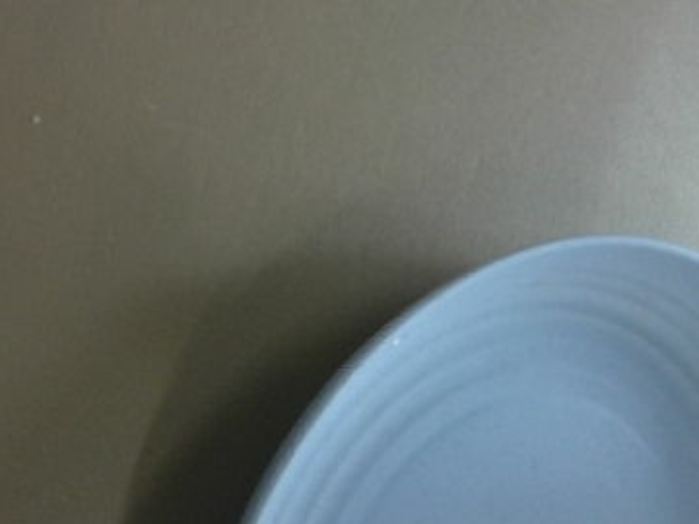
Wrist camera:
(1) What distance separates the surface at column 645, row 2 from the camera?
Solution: ~27.4 cm
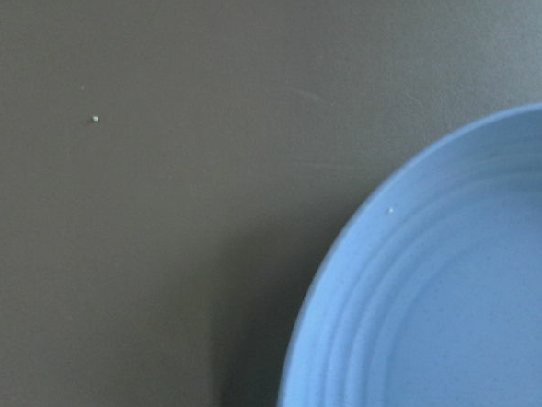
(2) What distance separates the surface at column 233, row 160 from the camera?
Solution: ~16.4 cm
